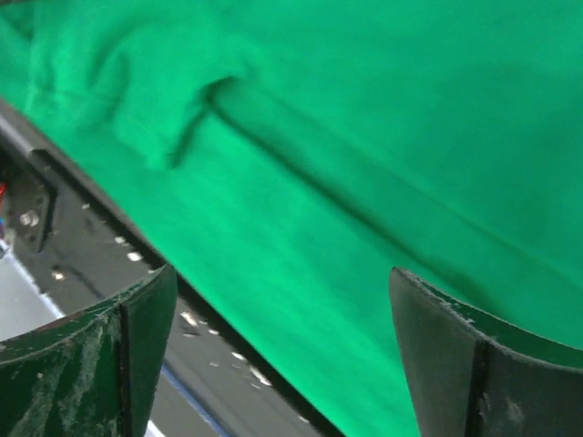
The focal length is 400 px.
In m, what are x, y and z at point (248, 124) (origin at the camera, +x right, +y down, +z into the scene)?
(-0.023, -0.050, 0.209)

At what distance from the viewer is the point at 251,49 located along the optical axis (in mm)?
199

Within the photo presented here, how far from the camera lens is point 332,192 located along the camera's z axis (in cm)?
19.2

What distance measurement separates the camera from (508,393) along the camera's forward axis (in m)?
0.069

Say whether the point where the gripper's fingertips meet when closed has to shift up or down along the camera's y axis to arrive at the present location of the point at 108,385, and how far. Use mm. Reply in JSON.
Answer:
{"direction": "down", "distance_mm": 18}

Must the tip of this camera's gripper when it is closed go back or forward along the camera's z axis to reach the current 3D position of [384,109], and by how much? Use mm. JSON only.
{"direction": "forward", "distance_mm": 22}

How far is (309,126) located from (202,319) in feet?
0.487

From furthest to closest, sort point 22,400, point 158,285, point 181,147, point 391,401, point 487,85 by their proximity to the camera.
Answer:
1. point 181,147
2. point 391,401
3. point 487,85
4. point 158,285
5. point 22,400

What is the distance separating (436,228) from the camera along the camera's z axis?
0.557 ft

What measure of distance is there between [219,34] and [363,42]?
0.081 m

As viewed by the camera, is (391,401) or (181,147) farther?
(181,147)

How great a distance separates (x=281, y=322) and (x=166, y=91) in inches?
5.80

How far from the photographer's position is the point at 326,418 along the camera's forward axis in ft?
0.737

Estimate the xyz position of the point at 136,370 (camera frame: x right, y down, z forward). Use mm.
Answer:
(-43, 42, 107)

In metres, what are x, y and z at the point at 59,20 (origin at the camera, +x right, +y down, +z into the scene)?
(-0.160, -0.136, 0.269)

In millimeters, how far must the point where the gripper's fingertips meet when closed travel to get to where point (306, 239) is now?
57

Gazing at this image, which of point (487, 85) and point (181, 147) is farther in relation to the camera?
point (181, 147)

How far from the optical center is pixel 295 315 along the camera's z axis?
21.8 cm

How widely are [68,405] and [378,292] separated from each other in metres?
0.142

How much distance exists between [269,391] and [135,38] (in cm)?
22.7

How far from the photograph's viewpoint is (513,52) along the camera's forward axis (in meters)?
0.143

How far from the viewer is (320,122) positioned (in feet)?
0.618

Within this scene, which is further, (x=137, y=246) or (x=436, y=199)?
(x=137, y=246)

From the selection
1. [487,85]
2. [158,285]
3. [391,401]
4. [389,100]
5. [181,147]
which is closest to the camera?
[158,285]

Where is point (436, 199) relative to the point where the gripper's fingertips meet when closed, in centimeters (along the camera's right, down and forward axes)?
(6.5, -2.9, 1.8)

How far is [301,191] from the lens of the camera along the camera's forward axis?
199 mm

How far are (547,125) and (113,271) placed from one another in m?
0.291
